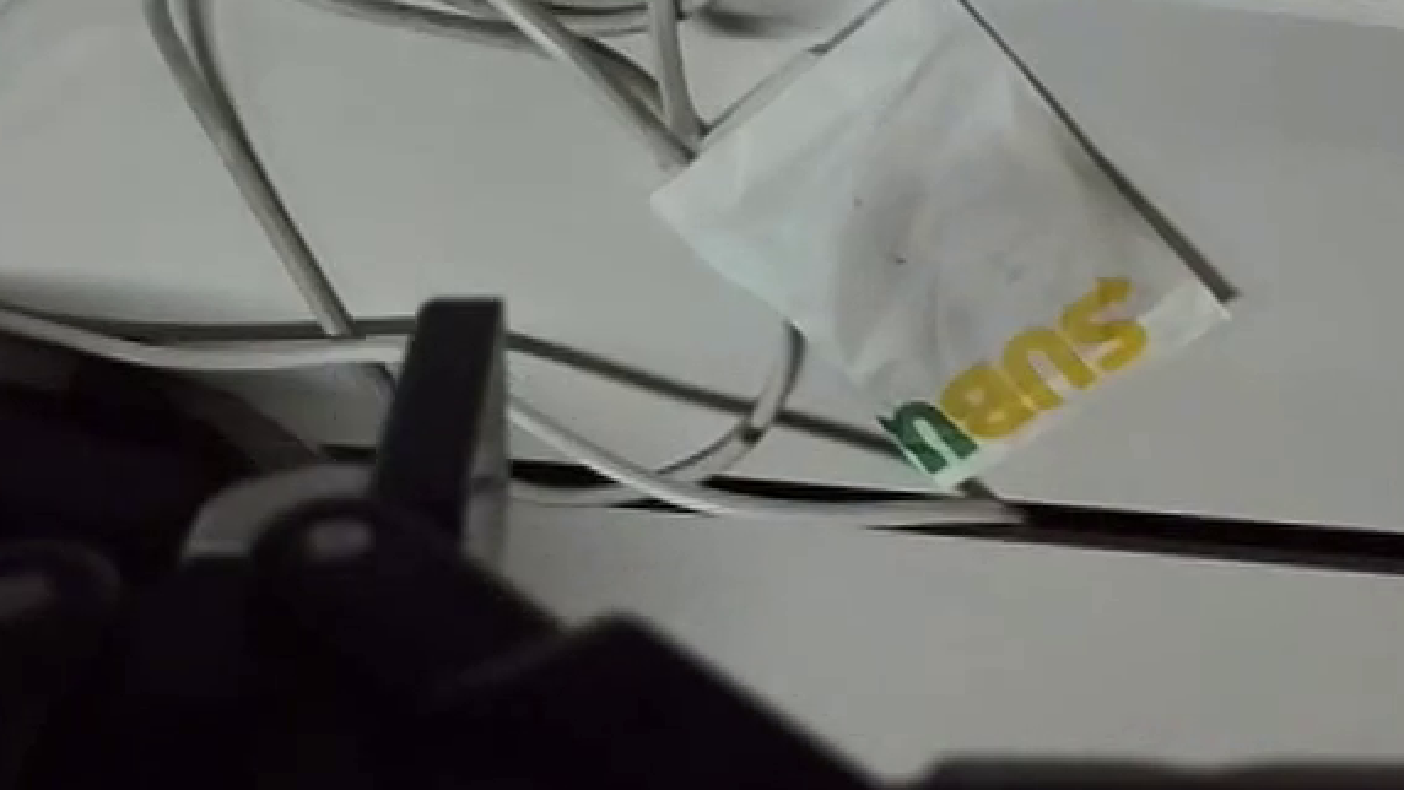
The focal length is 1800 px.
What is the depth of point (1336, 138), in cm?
55.4
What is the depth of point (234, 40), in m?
0.629
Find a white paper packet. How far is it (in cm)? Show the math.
Pixel: (897, 197)
Edge pixels: (782, 75), (1068, 401)
Span in the image = sqrt((1068 - 782)**2 + (401 - 75)**2) = 434 px
Real span ~ 14.9 cm
Distance = focal length * real span / span in the image = 1800 * 14.9 / 434 = 61.8 cm
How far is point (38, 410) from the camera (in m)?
0.707
